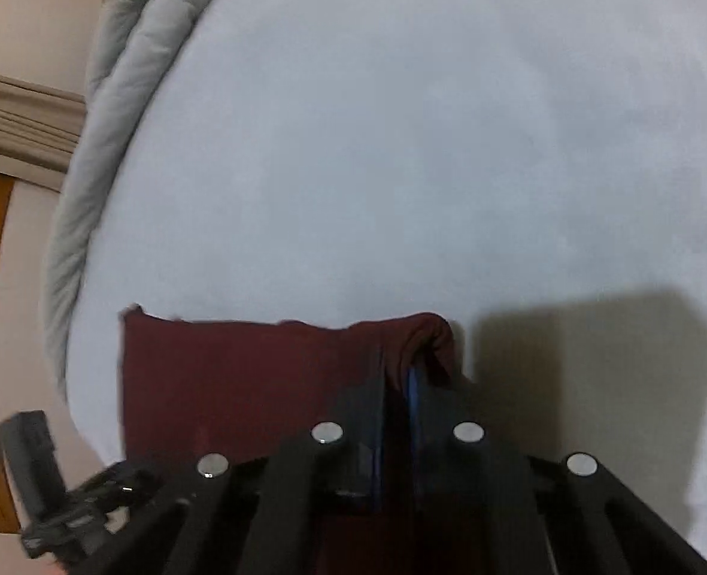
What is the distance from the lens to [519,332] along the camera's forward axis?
133 mm

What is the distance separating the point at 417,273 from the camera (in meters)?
0.173

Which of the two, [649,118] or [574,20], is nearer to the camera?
[649,118]

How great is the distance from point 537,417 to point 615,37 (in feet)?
0.585

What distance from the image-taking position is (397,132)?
0.643ft

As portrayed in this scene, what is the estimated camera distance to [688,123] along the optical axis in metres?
0.088

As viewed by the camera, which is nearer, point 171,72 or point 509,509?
point 509,509

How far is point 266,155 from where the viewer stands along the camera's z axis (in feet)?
0.929

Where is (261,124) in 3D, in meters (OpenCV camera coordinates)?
(-0.086, -0.144, 0.299)

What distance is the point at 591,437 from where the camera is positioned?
0.107m

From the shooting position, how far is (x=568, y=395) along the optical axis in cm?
11.6

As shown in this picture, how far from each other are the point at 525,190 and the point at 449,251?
0.044 m

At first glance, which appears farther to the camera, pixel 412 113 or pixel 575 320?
pixel 412 113

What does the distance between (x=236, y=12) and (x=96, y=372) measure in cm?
64.8

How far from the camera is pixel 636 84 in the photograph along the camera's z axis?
0.342 feet

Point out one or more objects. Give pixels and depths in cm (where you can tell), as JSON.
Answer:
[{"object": "grey quilt", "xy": [155, 29], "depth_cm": 52.0}, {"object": "pants", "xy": [244, 377]}, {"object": "bed", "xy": [515, 119], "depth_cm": 14.7}]

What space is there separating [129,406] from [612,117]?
390 mm

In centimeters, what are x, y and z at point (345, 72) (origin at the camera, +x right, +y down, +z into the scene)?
(-0.9, -15.8, 23.8)
